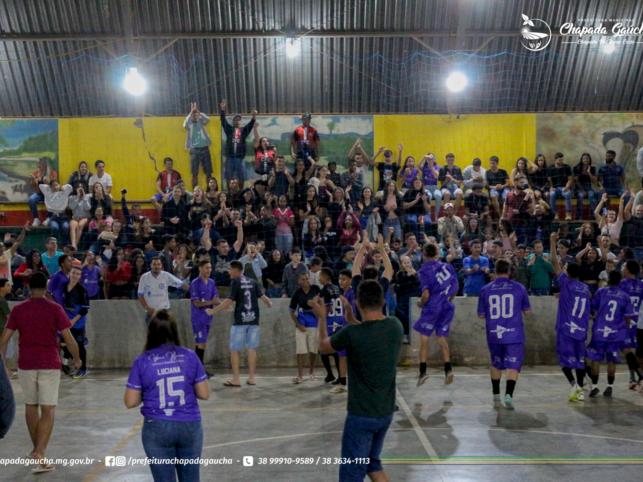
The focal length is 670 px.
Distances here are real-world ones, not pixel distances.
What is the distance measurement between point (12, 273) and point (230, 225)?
4672mm

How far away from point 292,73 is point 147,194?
581cm

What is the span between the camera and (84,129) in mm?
18715

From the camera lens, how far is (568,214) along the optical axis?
661 inches

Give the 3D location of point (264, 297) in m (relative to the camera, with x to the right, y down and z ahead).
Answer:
(-0.98, 0.97, 11.59)

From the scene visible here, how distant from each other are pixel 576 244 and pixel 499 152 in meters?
5.08

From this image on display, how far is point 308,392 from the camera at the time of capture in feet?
35.1

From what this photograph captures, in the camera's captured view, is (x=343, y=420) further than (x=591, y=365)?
No

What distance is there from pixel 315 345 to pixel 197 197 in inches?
207

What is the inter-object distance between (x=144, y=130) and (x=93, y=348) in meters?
7.30

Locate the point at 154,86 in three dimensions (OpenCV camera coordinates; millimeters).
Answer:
(-4927, -4555, 19645)

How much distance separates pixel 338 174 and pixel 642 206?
687 centimetres

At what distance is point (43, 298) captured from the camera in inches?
273

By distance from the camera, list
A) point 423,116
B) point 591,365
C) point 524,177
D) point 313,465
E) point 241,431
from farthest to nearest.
1. point 423,116
2. point 524,177
3. point 591,365
4. point 241,431
5. point 313,465

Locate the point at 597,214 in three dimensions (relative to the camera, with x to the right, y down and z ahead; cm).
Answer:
(650, -63, 1593)

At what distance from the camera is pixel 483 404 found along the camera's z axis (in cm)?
968

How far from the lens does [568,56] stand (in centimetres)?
2022

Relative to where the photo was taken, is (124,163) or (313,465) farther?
(124,163)

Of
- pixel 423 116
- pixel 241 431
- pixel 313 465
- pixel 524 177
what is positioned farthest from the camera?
pixel 423 116

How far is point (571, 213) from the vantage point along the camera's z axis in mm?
17098

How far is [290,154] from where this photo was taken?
18642mm

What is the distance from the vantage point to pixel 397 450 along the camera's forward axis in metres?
7.35

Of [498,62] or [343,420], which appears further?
[498,62]
